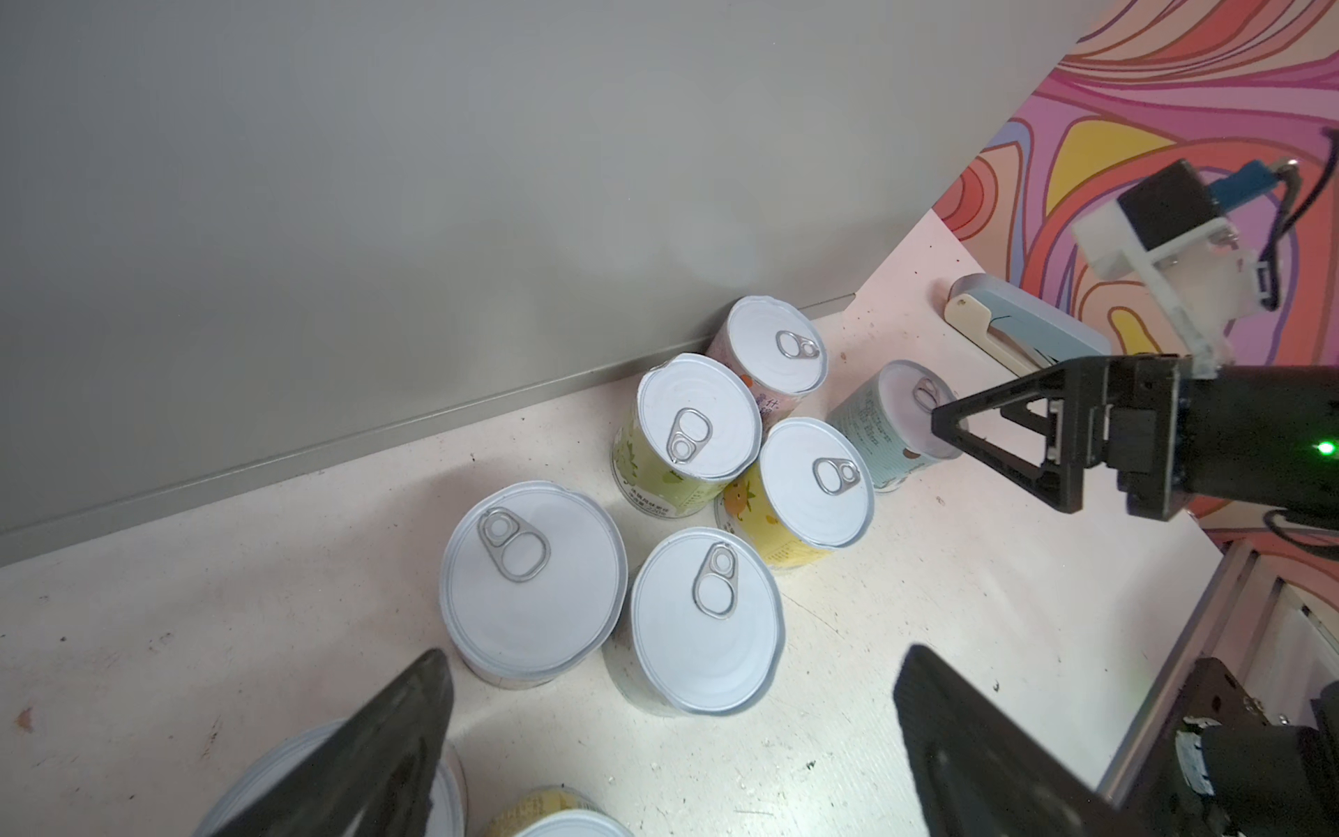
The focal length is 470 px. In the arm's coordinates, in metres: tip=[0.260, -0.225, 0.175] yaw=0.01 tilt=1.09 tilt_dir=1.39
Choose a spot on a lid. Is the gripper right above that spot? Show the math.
Lid: at (706, 619)
Where the gripper would land: (551, 719)
Error right in the image: about 0.055 m
Error up in the image: about 0.033 m
Image right, in the arm's axes = (cos(yaw), sin(yaw)) = (cos(0.01), sin(0.01)) = (1.000, 0.010)
Image up, in the arm's axes = (-sin(yaw), cos(yaw)) = (-0.010, 1.000)
Move = error right * image right + error up * image up = 0.055 * (1.000, 0.010) + 0.033 * (-0.010, 1.000) = (0.055, 0.034) m
Target = tip + move = (0.260, -0.225) + (0.055, 0.034) = (0.315, -0.191) m
Distance to move = sqrt(0.055^2 + 0.034^2) = 0.065 m
Lined up (within 0.02 m)? 0.065 >= 0.02, so no
